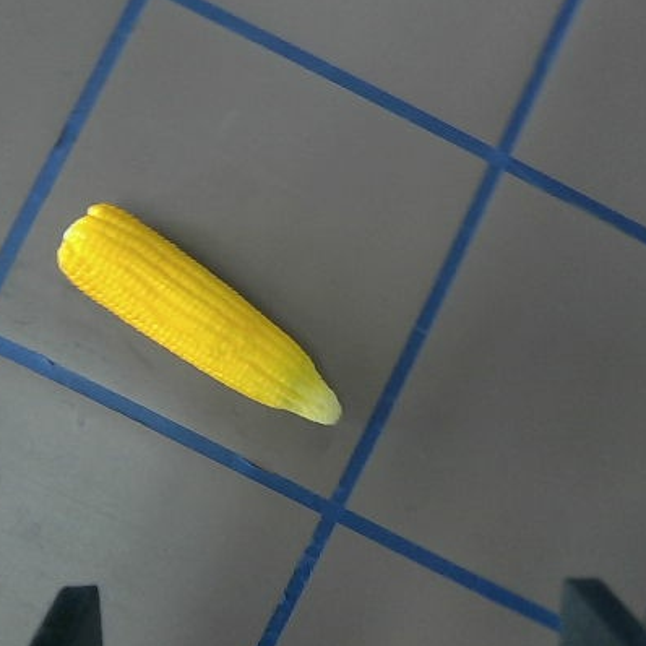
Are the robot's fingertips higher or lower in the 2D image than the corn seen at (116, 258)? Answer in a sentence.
The robot's fingertips are lower in the 2D image.
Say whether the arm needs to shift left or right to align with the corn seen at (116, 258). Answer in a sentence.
Relative to the gripper, the corn seen at (116, 258) is on the left.
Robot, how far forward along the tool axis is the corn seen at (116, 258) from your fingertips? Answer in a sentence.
The forward offset of the corn seen at (116, 258) from the gripper's fingertips along the approach axis is 255 millimetres.
